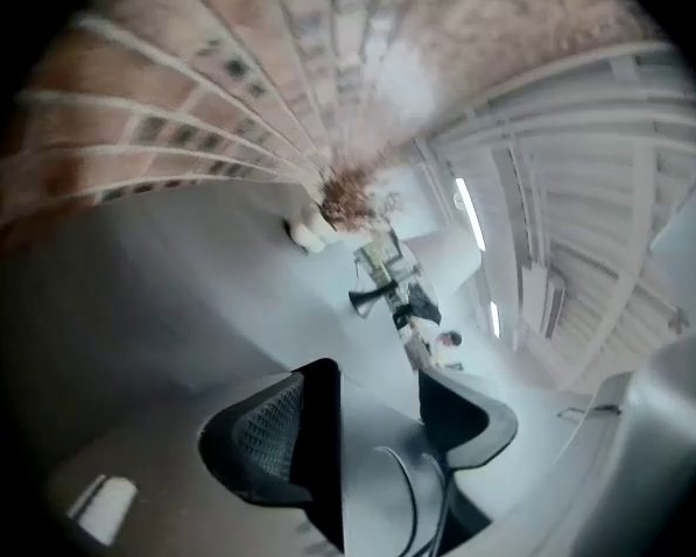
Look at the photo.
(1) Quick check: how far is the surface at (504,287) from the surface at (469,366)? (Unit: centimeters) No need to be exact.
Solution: About 201cm.
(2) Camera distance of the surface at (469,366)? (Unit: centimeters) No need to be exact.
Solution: It's about 333cm away.
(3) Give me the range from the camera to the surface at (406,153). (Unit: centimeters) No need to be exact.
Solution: Somewhere near 264cm.
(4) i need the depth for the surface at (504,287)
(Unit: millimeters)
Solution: Its depth is about 2708mm.
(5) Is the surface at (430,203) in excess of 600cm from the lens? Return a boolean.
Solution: false
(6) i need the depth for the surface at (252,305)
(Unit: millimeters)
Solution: Roughly 186mm.
